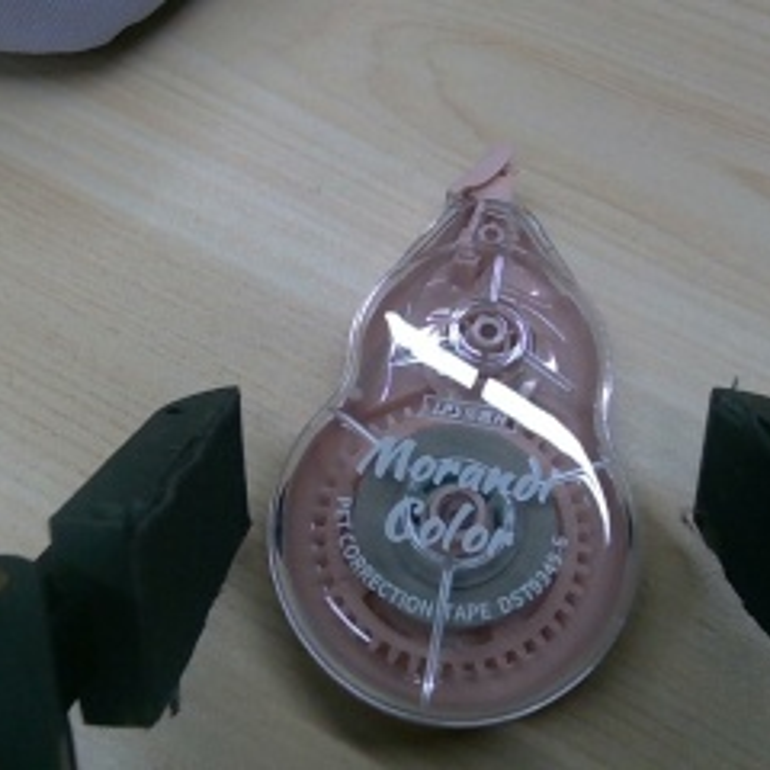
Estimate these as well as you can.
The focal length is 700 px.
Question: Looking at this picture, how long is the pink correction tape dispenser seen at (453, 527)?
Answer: Estimated 7.1 cm.

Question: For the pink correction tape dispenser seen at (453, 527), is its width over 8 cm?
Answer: No.

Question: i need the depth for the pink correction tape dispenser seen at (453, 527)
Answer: Close to 9.4 cm.

